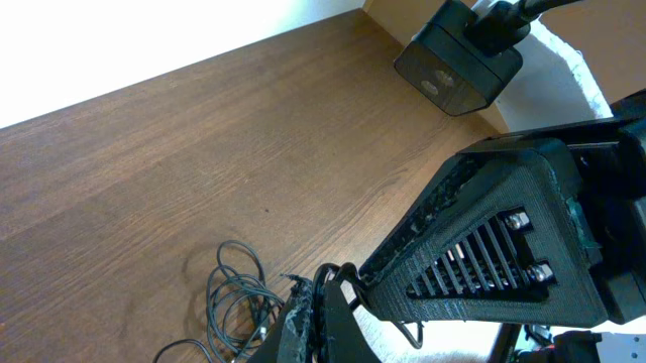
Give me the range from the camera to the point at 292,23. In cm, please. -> About 75.7 centimetres from the camera.
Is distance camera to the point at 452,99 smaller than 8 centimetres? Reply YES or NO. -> NO
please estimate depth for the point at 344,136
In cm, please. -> I'd estimate 65.4 centimetres.
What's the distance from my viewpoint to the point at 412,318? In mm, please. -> It's about 125 millimetres away.
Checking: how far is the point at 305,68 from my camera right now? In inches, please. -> 28.3 inches, roughly.
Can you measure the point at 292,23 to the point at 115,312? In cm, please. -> It comes to 66.5 centimetres.
